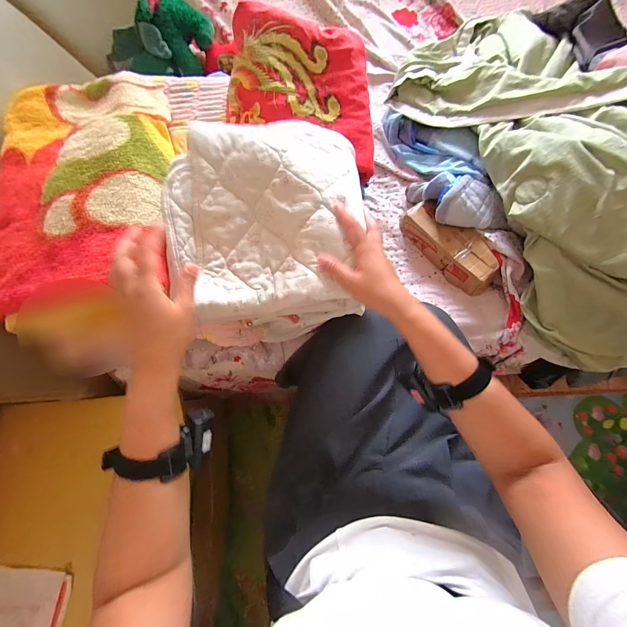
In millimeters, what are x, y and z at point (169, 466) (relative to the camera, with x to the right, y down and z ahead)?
(-157, 167, 321)

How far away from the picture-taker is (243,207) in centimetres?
42.7

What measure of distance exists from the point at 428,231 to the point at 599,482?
1203mm

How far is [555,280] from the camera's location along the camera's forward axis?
571 mm

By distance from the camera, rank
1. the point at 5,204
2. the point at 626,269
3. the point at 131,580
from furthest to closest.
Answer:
1. the point at 626,269
2. the point at 5,204
3. the point at 131,580

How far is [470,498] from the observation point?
0.428 meters

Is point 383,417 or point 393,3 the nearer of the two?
point 383,417

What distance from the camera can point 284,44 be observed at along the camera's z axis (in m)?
0.548

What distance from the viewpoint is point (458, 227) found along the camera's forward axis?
702 mm

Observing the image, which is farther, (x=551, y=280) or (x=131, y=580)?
(x=551, y=280)

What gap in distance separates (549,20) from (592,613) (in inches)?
49.27

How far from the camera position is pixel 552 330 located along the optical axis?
60.9 centimetres

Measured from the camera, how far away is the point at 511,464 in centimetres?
31.9

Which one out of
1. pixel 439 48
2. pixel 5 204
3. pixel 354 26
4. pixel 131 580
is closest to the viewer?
pixel 131 580

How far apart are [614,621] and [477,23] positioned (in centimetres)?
133.2

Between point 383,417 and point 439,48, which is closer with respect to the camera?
point 383,417

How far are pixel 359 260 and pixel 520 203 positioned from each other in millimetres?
468

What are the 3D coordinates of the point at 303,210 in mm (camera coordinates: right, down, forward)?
(-13, -141, 404)

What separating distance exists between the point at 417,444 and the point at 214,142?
56.7cm

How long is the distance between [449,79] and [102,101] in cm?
79.3

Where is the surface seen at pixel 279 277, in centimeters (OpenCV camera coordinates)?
(-4.7, -5.0, 41.1)

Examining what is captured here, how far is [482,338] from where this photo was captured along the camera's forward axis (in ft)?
2.226

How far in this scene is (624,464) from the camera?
1.054 meters
